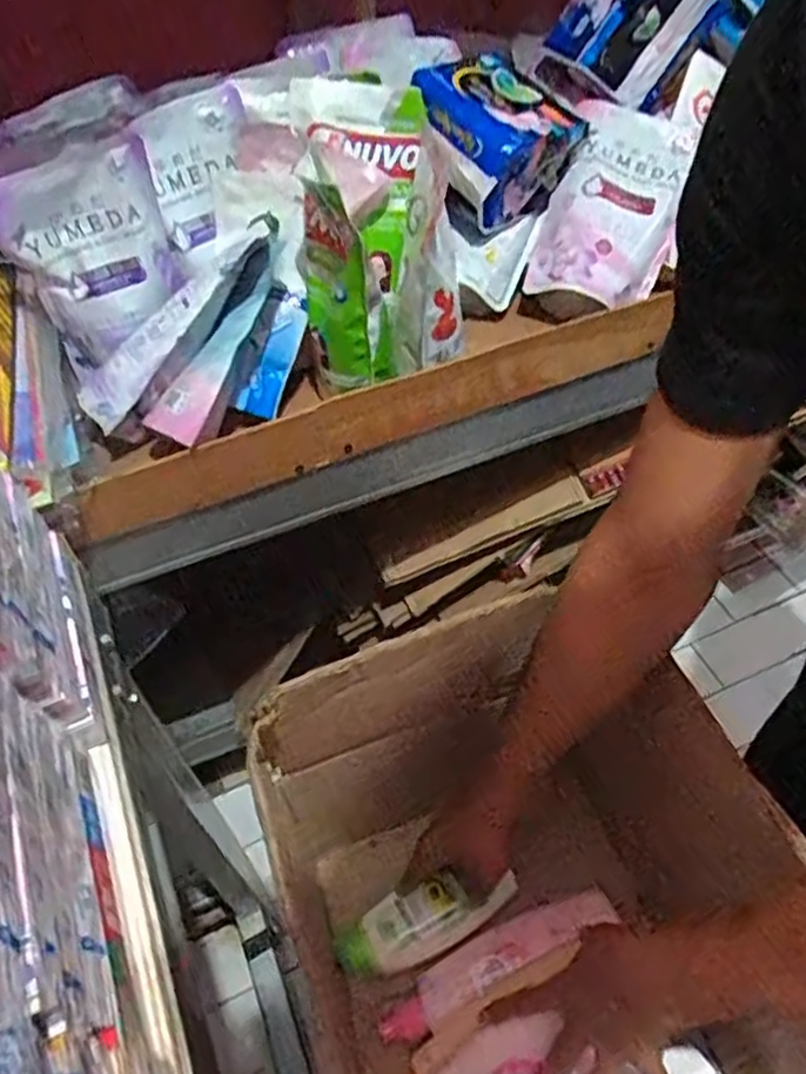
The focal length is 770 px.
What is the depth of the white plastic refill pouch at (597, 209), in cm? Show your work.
Opposite edges: (637, 111), (570, 317)
Real size: about 20.6 cm
Size in the image = sqrt((637 - 570)^2 + (317 - 111)^2) = 217 px
Depth = focal length * real size / size in the image = 770 * 20.6 / 217 = 73.1 cm
